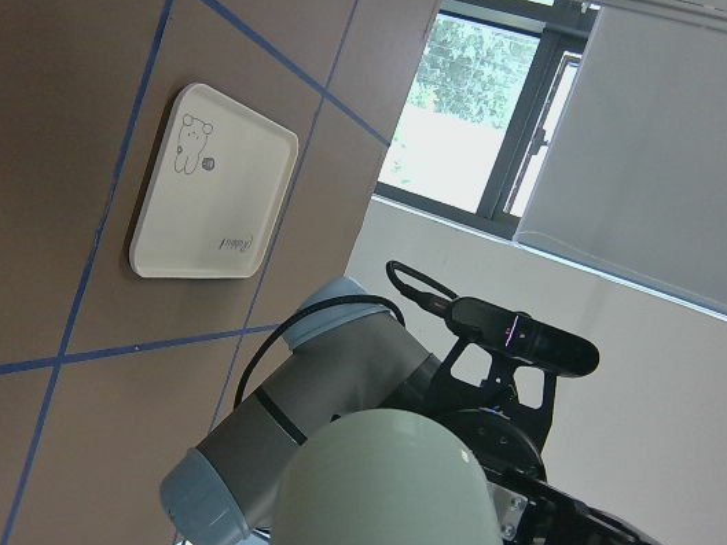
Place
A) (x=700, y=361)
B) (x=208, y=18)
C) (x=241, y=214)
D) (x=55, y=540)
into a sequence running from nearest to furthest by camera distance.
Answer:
1. (x=208, y=18)
2. (x=55, y=540)
3. (x=241, y=214)
4. (x=700, y=361)

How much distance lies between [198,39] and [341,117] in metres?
0.429

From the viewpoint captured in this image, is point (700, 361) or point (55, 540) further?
point (700, 361)

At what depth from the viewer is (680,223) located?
2.254 metres

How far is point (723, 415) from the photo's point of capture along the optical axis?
219.7cm

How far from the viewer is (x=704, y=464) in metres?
2.214

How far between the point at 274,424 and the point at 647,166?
216.3 centimetres

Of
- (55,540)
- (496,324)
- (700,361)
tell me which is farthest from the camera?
(700,361)

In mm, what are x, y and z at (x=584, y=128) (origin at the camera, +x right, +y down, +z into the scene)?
(793, -517, 2342)

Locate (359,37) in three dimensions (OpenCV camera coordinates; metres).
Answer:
(-0.007, -0.370, 1.021)

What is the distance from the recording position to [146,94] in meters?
0.623

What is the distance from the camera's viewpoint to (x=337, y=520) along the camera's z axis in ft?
0.485

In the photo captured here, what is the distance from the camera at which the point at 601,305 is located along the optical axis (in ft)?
7.581

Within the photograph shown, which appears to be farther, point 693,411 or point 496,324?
point 693,411

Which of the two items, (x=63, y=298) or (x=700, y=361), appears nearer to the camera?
(x=63, y=298)

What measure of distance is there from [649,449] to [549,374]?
2161 millimetres

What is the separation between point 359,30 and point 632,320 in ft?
5.513

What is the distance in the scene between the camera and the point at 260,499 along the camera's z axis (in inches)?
17.57

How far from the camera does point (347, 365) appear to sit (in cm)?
46.6

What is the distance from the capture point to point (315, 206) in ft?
3.623

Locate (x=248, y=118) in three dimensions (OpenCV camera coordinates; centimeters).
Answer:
(-14.5, -19.3, 80.3)

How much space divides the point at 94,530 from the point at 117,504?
4.4cm

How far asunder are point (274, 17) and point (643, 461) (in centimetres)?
209.6
